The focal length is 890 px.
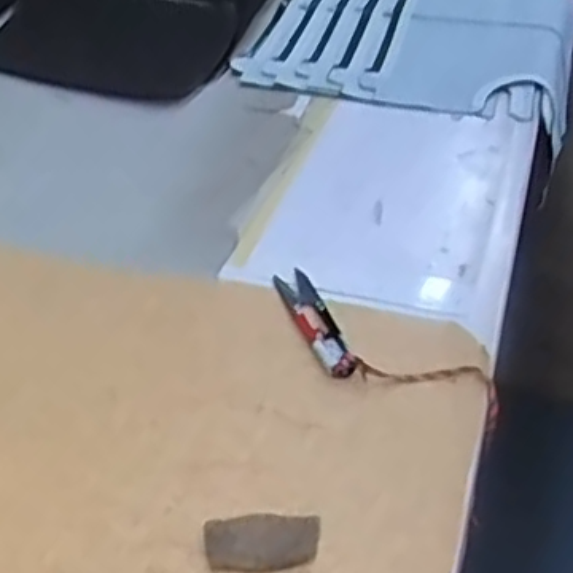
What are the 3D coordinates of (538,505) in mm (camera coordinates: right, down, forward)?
(458, 397, 1593)

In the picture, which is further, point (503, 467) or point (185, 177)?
point (503, 467)

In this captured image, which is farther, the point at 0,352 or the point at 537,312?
the point at 537,312

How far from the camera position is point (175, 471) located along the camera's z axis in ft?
1.537

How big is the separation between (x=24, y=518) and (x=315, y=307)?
21.6cm

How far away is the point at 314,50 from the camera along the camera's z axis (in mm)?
841

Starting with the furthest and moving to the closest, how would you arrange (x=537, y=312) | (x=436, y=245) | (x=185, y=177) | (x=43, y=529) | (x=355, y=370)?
(x=537, y=312)
(x=185, y=177)
(x=436, y=245)
(x=355, y=370)
(x=43, y=529)

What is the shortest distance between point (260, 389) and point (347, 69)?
413 mm

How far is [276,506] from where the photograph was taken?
17.45 inches

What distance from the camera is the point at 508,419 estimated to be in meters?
1.488

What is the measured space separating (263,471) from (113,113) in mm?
413

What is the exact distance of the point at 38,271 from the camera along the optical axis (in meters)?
0.602

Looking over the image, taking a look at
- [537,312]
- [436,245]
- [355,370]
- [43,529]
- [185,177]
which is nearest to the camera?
[43,529]

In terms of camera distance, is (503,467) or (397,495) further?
(503,467)

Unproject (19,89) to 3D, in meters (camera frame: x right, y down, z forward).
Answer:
(-0.227, -0.167, 0.775)

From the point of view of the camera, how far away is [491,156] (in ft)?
2.272

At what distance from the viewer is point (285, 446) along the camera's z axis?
1.564ft

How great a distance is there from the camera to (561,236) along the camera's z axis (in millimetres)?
1301

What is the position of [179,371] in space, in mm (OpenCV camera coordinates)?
(-64, 51, 529)

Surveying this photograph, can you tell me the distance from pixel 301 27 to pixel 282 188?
284 millimetres

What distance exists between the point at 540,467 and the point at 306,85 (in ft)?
3.225

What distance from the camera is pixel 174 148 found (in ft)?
2.417

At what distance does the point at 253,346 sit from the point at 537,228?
860mm
